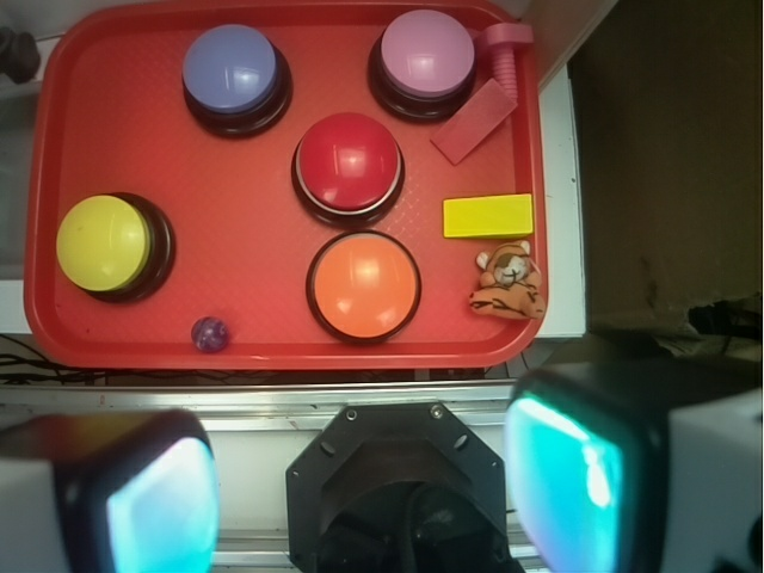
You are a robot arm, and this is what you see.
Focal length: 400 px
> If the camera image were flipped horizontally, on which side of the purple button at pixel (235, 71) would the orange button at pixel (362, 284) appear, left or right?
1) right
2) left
2
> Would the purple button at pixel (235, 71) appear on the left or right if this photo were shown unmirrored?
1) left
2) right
1
